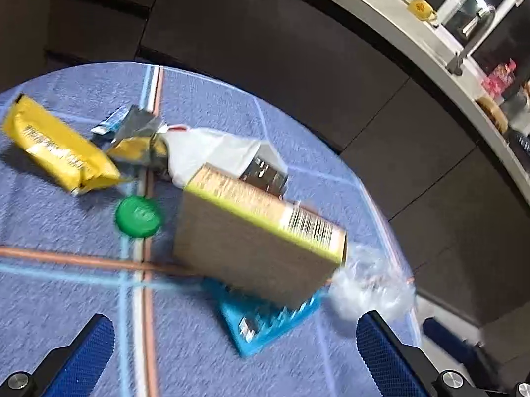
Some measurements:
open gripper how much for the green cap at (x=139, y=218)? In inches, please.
1.5 inches.

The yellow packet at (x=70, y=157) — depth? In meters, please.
0.208 meters.

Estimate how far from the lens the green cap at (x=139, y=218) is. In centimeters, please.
23.2 centimeters.

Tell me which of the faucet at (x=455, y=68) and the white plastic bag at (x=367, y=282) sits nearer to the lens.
The white plastic bag.

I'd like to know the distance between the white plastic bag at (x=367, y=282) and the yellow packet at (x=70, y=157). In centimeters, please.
30.7 centimeters.

